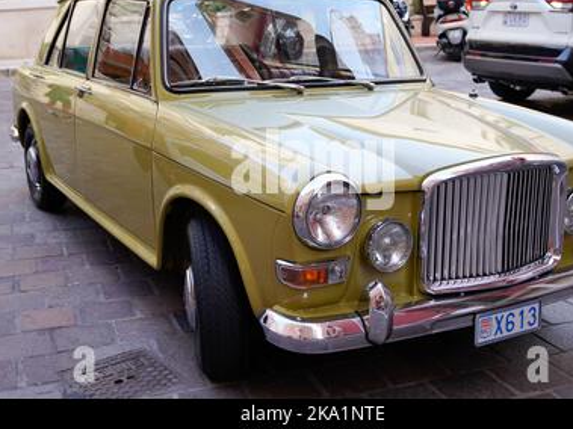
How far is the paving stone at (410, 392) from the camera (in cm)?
341.6
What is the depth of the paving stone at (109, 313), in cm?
429.7
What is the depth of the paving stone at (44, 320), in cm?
420.3
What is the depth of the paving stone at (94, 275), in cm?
482.0
